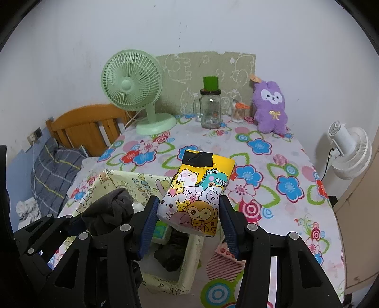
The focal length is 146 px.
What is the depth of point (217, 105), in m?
0.46
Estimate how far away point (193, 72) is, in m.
0.52
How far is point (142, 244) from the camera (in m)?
0.07
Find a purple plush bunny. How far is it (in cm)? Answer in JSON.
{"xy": [271, 106], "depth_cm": 43.3}
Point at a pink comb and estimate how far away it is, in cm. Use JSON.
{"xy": [224, 251], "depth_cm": 20.3}
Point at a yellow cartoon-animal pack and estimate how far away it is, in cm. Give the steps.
Position in the image: (197, 197)
Endpoints: (170, 183), (219, 197)
Span in pixels = sqrt((219 - 170)**2 + (197 - 183)**2) = 51 px
Real span ~ 4.3 cm
Depth = focal length * real span / span in pixels = 146 * 4.3 / 51 = 12.3 cm
